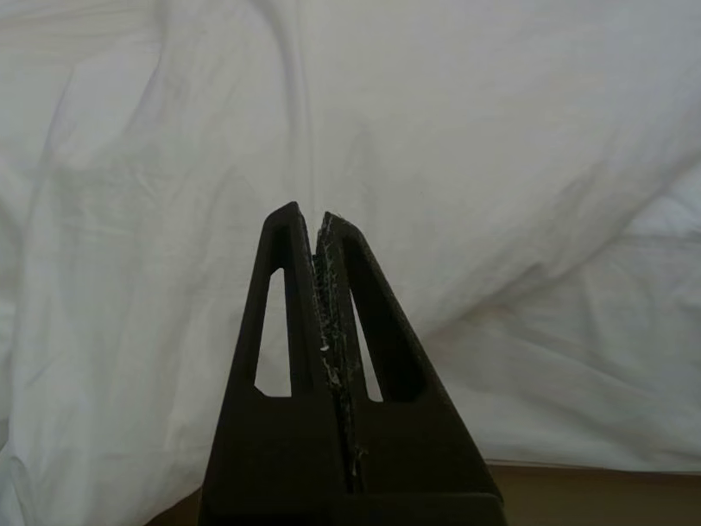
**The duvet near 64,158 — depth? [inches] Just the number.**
12.9

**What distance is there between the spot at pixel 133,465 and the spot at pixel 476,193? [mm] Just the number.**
257

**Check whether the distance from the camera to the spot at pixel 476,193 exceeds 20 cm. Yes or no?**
yes

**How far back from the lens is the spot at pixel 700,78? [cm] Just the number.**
37.5

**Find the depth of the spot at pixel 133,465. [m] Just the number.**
0.319

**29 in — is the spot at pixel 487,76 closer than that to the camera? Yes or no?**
yes

